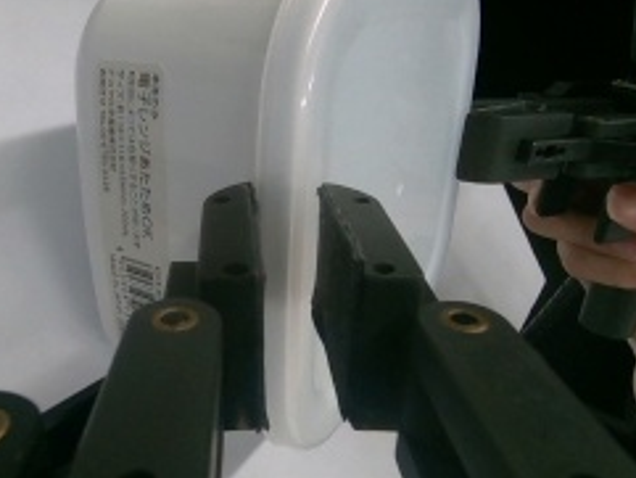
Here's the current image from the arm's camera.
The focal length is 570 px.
The distance between the camera and the point at (275,455) comes out to 0.206 meters.
Of the point at (431,252) and the point at (222,294), the lower depth value goes to the point at (222,294).
Between the point at (616,146) and the point at (621,83), the nearer to the camera turns out to be the point at (616,146).
The real-world distance between the point at (431,455) and the point at (621,83) is approximately 0.242 meters.
